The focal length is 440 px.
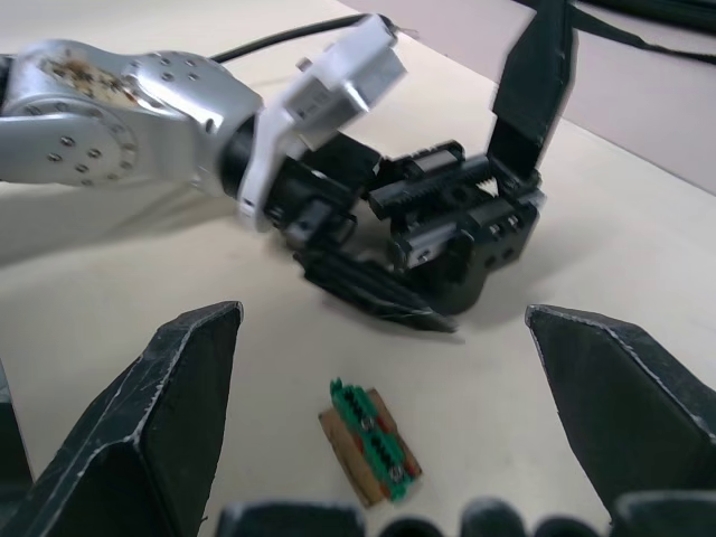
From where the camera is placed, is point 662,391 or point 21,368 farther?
point 21,368

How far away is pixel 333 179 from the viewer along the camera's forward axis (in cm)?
20.2

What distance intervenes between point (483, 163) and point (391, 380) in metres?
0.11

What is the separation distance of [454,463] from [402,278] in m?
0.08

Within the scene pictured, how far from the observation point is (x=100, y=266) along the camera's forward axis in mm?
233

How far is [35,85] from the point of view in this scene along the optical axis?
0.18 m

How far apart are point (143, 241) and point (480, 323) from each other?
0.18m

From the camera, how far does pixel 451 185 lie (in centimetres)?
19.5

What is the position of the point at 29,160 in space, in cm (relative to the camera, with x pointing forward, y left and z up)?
(19.4, 14.4, 4.6)

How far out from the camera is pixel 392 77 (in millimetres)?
174

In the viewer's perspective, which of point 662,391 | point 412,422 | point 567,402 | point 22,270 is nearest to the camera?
point 662,391

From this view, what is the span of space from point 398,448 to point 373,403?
23 millimetres

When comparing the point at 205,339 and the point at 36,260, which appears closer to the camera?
the point at 205,339

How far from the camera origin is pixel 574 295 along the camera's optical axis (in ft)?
0.71

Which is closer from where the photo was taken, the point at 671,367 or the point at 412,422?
the point at 671,367

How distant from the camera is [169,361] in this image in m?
0.07

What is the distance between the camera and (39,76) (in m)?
0.19

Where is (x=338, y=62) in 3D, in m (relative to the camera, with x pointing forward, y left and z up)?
(0.160, 0.006, 0.074)

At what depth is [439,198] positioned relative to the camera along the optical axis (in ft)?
0.63

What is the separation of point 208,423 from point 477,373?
0.14 m

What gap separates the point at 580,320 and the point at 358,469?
0.361 feet

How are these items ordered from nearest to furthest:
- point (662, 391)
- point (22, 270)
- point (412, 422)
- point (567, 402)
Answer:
1. point (662, 391)
2. point (567, 402)
3. point (412, 422)
4. point (22, 270)

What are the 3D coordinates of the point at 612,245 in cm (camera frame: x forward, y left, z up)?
(24.1, -14.1, 1.1)
